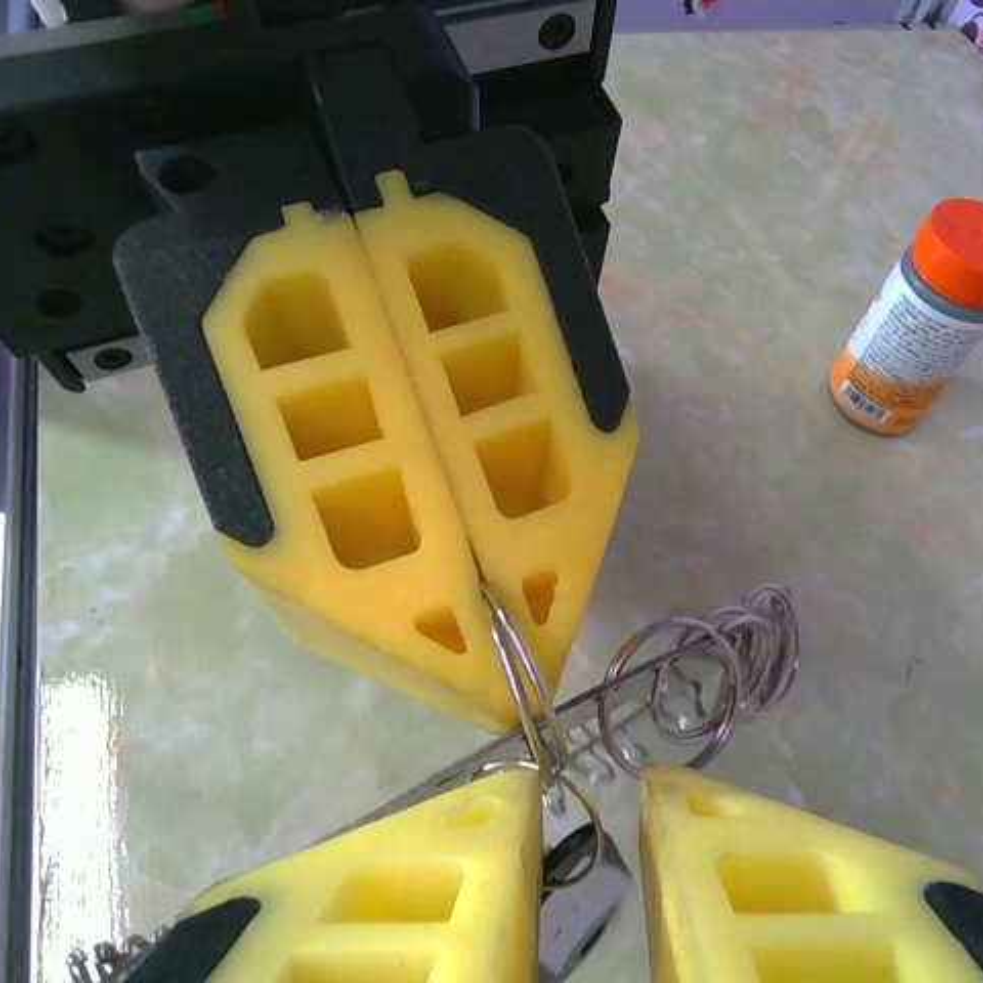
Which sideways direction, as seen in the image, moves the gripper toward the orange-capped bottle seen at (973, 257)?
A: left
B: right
B
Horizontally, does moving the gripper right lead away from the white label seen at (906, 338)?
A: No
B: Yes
A
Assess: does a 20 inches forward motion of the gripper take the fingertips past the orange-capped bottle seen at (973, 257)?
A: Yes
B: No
A
